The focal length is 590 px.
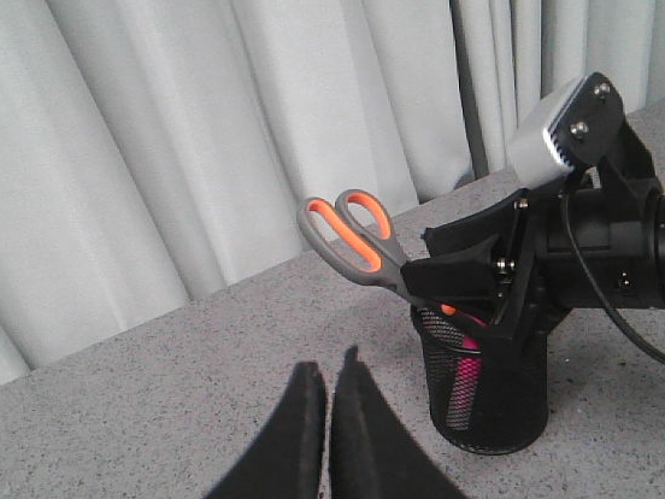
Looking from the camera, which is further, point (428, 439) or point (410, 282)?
point (428, 439)

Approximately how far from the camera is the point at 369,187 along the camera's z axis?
0.632 meters

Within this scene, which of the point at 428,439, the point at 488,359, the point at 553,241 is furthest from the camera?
the point at 428,439

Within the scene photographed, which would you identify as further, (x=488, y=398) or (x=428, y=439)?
(x=428, y=439)

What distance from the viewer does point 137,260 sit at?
0.543m

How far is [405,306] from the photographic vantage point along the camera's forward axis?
53.8cm

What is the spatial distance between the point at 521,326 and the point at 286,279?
343 millimetres

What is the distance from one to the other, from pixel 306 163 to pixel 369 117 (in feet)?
0.256

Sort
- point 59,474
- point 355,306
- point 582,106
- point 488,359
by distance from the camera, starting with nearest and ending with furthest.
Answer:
point 582,106, point 488,359, point 59,474, point 355,306

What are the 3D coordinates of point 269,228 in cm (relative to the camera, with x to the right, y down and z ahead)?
(-6.5, -2.2, 60.5)

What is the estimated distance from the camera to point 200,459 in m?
0.436

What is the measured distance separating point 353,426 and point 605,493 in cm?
34.2

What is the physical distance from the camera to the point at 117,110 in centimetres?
51.0

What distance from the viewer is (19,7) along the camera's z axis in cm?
41.6

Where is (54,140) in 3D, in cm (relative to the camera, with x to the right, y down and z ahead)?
(-21.3, -8.4, 45.6)

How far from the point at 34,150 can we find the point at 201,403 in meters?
0.237

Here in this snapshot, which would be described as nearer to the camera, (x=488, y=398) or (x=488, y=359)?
(x=488, y=359)

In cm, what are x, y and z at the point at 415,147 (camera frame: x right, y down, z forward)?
(9.7, -12.0, 69.6)

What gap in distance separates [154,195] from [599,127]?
0.411 metres

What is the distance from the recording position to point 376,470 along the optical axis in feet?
0.249

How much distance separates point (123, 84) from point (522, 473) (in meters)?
0.425

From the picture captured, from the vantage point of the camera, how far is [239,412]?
0.467m

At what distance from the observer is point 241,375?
1.640ft
